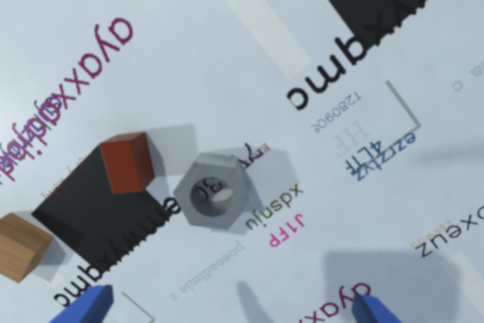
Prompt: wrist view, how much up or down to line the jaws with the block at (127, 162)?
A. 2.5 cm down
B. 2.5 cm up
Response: B

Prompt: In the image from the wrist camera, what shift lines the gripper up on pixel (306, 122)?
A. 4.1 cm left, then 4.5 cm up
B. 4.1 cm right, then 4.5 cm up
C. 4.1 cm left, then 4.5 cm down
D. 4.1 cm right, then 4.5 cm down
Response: B

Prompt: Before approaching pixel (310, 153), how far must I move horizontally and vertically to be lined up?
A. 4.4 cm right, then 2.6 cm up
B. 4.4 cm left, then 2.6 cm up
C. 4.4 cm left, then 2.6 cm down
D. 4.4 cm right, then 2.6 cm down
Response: A

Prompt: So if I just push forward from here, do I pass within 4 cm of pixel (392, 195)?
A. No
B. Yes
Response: A

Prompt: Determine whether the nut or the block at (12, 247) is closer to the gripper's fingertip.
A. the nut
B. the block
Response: A

